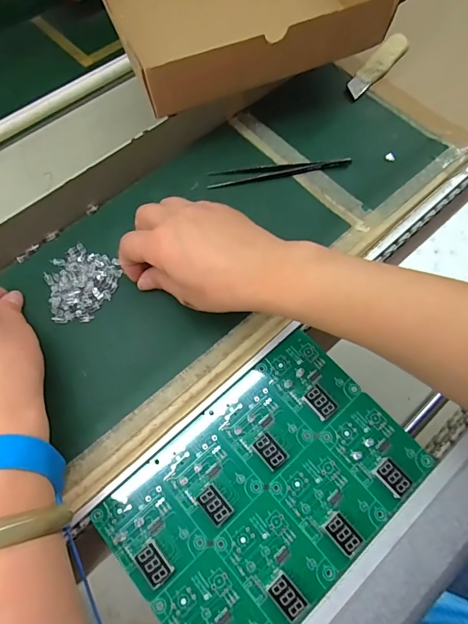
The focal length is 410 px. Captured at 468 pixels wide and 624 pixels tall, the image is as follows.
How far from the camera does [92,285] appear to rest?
13.15 inches

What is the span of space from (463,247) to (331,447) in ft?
0.881

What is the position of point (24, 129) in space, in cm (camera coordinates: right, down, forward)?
(-27.2, -23.6, 53.1)

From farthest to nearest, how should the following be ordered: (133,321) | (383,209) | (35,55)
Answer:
1. (35,55)
2. (383,209)
3. (133,321)

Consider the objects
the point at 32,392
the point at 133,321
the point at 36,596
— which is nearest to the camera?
the point at 36,596

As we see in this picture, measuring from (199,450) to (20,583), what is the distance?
13.1 cm

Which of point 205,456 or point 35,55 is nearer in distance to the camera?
point 205,456

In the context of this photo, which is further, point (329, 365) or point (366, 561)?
point (329, 365)

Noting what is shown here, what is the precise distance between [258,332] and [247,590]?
0.568 feet

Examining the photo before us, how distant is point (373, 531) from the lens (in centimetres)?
27.8

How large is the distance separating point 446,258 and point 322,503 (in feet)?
0.932

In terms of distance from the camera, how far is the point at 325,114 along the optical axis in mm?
438

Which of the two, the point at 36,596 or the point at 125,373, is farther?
the point at 125,373

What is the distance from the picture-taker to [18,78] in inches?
69.80

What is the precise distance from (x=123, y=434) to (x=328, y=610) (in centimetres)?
17.2

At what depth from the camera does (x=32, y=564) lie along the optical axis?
0.674 feet

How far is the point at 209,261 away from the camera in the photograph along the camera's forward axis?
261mm

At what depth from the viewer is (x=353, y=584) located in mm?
259

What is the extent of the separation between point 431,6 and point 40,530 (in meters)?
0.641

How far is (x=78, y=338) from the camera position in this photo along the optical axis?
320 millimetres

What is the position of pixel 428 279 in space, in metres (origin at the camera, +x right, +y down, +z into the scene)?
(0.114, -0.019, 0.240)

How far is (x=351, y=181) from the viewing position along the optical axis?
0.383 m

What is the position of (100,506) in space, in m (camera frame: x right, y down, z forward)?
(-0.093, 0.134, 0.283)
